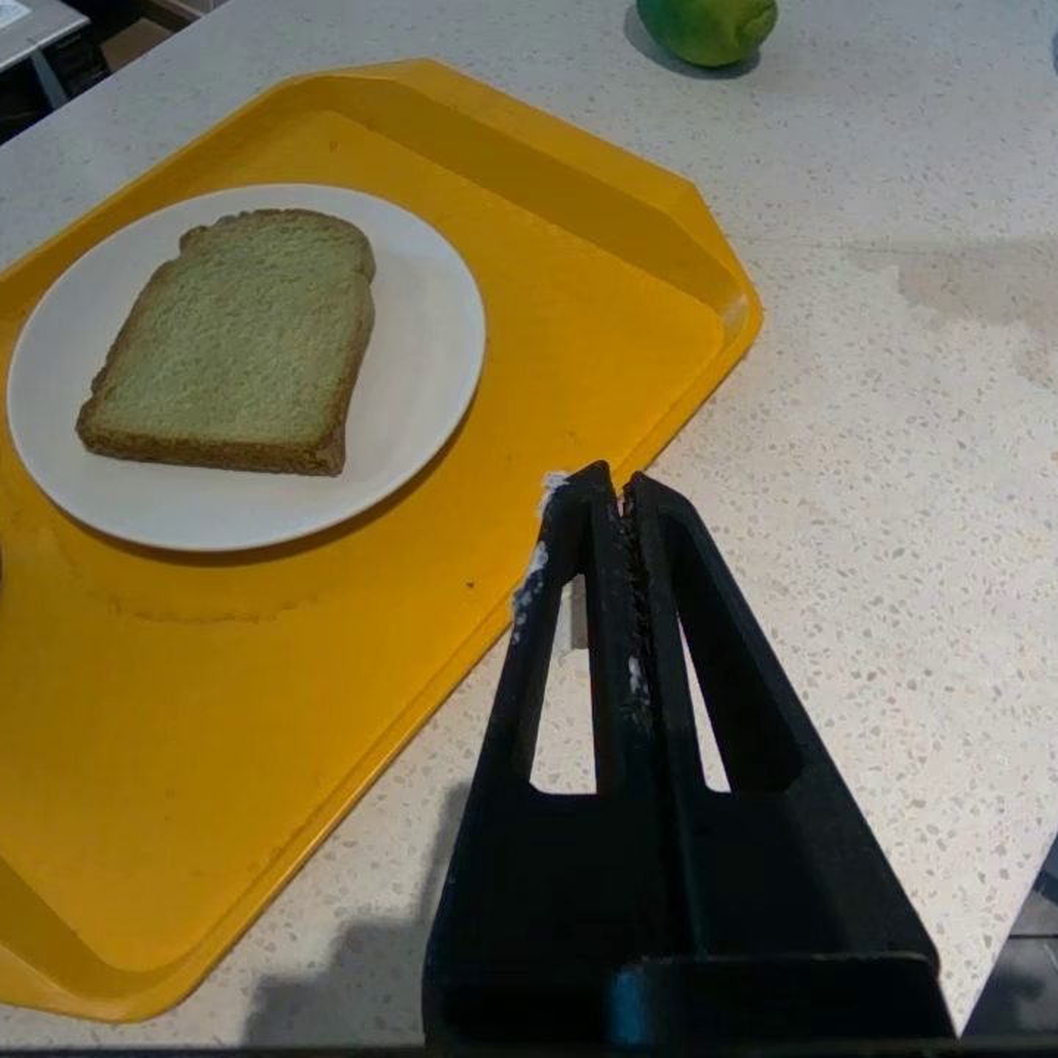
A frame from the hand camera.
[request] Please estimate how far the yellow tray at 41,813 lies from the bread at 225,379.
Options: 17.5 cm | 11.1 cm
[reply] 17.5 cm
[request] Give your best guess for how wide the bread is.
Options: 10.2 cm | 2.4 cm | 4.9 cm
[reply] 10.2 cm
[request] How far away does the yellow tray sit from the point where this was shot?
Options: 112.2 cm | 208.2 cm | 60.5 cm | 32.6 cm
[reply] 32.6 cm
